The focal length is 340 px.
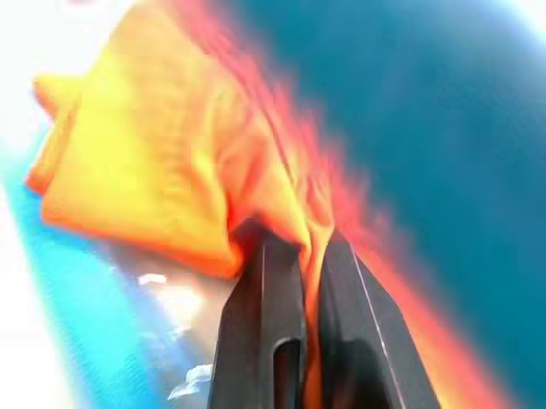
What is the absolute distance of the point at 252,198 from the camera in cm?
8.1

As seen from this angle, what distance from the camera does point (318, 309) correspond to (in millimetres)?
67

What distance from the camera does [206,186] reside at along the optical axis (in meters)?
0.09

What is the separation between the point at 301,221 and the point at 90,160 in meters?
0.06

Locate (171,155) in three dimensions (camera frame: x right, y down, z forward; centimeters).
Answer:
(-2.6, -1.3, 9.0)

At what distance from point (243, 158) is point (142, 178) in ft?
0.09

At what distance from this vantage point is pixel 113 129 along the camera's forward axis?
93mm

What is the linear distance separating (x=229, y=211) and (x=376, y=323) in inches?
1.61

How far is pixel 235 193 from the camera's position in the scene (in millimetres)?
84

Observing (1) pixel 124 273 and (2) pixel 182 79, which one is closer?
(1) pixel 124 273

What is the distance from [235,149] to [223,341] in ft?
0.17

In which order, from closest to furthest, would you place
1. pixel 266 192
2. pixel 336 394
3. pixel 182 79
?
pixel 336 394 < pixel 266 192 < pixel 182 79

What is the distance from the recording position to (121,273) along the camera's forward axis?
81 mm

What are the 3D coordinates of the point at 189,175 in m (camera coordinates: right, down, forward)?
(-0.021, -0.008, 0.087)

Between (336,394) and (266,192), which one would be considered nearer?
(336,394)

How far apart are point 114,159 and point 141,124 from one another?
0.01m

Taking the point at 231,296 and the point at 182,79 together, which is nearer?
the point at 231,296

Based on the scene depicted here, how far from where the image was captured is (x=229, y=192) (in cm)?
8.5

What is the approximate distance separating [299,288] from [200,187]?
3.7 cm

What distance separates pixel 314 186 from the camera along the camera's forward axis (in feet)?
0.34

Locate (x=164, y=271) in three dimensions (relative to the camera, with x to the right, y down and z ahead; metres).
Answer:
(-0.026, 0.017, 0.084)

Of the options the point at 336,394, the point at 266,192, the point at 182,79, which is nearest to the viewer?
the point at 336,394

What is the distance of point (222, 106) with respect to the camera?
10.5 cm
